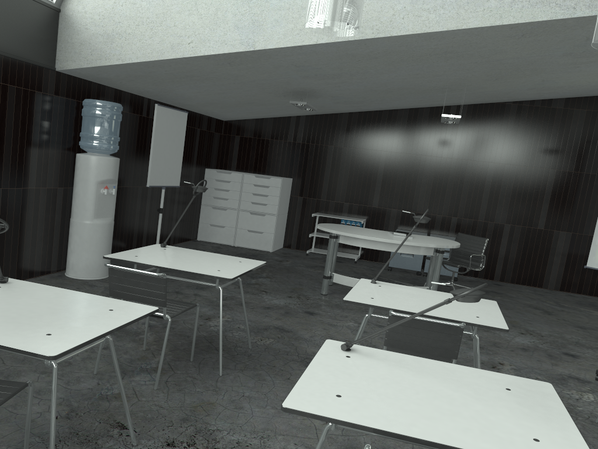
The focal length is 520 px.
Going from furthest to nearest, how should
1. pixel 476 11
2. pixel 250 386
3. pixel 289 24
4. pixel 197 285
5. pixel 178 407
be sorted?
pixel 197 285
pixel 289 24
pixel 476 11
pixel 250 386
pixel 178 407

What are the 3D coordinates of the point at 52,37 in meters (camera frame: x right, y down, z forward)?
(-2.27, -1.72, 4.77)

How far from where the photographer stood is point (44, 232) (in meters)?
5.05

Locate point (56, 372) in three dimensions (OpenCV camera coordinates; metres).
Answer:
(-0.91, 0.55, 1.94)

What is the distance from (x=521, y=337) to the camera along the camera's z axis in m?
5.00

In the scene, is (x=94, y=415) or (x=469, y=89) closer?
(x=94, y=415)

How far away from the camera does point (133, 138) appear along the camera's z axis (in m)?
6.26

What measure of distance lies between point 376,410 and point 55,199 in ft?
14.7

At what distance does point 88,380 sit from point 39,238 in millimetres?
2476

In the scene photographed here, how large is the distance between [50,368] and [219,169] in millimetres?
5658

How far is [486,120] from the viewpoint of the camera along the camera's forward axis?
7712mm

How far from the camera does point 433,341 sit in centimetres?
268

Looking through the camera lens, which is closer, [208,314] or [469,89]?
[208,314]

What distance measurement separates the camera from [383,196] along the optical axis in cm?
817

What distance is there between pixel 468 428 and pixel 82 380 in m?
2.31

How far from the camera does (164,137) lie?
6.20 metres

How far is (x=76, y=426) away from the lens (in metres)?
2.54

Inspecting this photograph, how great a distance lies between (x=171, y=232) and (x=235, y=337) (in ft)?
3.13

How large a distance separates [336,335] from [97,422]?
2234 millimetres

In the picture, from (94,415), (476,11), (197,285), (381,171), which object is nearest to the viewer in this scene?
(94,415)

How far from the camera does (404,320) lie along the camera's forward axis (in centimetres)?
197

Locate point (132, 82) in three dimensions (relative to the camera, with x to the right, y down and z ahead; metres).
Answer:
(-1.76, -1.51, 5.48)
